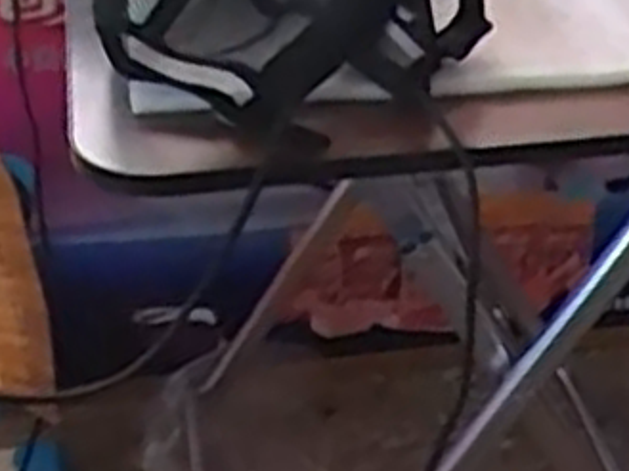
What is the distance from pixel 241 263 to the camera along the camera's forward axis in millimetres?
1450

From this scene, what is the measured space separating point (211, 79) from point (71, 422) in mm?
870

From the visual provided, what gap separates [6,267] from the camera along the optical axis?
110.0cm

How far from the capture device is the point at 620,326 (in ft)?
5.392

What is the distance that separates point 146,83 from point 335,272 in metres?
0.749

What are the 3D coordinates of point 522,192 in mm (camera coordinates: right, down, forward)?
(234, -48, 1451)

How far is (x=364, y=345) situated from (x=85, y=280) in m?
0.351

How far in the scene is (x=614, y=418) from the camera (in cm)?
154.7

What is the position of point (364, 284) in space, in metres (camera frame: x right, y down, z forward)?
(0.058, 0.056, 1.501)

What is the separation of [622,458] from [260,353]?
43.7 cm

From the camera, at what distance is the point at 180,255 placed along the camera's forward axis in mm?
1445

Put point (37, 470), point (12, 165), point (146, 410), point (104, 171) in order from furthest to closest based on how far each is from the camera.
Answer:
point (146, 410) → point (37, 470) → point (12, 165) → point (104, 171)

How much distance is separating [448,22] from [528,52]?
0.183 feet

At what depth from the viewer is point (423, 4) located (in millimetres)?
731

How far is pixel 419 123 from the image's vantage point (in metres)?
0.744

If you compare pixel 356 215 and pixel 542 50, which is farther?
pixel 356 215

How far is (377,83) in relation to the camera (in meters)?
0.742

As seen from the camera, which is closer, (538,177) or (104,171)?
(104,171)

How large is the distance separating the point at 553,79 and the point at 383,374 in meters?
0.874

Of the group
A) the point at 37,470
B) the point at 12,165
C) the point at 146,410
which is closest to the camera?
the point at 12,165

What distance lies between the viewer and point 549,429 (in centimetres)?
149.7

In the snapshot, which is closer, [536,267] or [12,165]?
[12,165]

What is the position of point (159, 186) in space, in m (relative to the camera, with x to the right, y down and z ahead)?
(-0.082, -0.026, 0.685)
